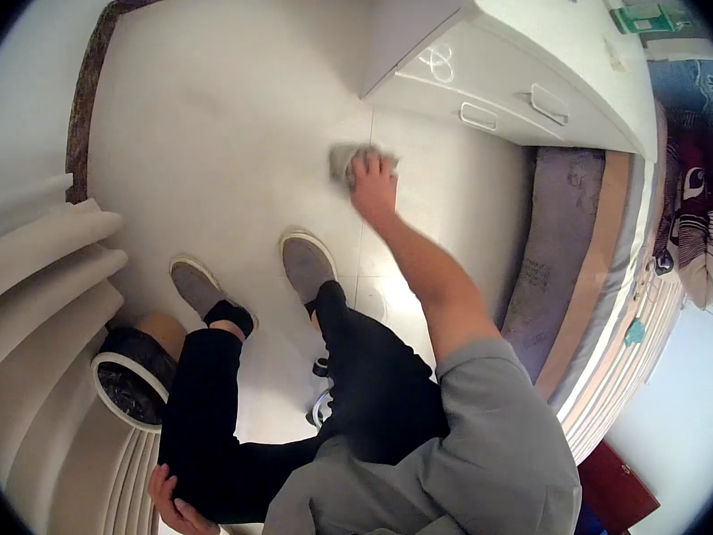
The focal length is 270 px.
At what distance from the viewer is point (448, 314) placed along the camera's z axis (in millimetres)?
322

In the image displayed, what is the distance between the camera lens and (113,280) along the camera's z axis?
0.514 metres

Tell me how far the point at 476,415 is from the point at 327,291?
15.29 inches

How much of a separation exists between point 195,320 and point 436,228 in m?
0.642

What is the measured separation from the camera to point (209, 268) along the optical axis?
24.59 inches

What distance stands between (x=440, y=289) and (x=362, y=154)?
377 millimetres

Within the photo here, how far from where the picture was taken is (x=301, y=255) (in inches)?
24.53

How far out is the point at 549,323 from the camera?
600 mm

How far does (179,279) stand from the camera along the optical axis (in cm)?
55.5

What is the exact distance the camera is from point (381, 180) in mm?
549

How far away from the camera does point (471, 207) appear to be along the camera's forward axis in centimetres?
66.6

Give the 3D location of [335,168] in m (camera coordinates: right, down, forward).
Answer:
(-0.047, -0.218, 0.576)

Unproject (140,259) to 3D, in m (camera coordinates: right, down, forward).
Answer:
(-0.557, -0.019, 0.543)

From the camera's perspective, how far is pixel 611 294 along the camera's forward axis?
39.4cm

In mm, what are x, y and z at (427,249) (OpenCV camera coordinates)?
(107, -27, 400)

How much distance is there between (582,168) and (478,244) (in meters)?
0.360
